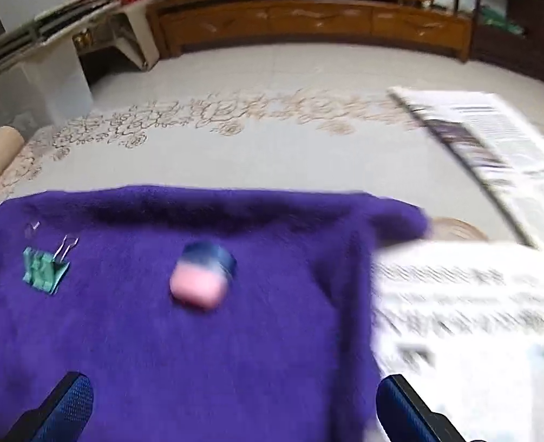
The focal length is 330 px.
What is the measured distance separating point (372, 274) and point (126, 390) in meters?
0.153

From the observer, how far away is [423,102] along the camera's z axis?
0.360 meters

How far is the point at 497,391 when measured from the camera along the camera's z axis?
0.146 metres

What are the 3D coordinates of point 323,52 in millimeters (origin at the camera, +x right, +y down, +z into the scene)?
(296, -917, 1635)

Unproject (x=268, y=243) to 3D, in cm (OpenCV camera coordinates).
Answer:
(-0.2, 1.5, 22.0)

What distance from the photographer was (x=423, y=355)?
0.169 m

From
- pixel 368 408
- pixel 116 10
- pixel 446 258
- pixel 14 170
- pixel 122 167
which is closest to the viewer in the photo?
pixel 368 408

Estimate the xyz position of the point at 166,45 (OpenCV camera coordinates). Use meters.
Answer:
(-0.590, -1.088, 1.754)

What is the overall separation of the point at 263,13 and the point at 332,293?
6.098 feet

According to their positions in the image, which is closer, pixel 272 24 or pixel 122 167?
pixel 122 167

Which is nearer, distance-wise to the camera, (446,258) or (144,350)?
(144,350)

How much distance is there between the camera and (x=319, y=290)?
198mm

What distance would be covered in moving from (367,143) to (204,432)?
27.8 centimetres

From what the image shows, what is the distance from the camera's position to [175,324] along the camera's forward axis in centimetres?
18.8

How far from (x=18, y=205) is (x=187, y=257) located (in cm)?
19.7

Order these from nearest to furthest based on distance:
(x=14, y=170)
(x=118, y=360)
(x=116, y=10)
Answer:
(x=118, y=360)
(x=14, y=170)
(x=116, y=10)

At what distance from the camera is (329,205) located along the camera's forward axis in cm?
20.4

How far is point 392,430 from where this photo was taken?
0.087m

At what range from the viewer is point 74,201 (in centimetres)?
24.0

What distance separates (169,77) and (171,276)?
1.670 m

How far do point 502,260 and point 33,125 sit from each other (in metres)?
1.696

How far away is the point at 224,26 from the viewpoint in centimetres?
167.0

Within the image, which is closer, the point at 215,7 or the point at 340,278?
the point at 340,278
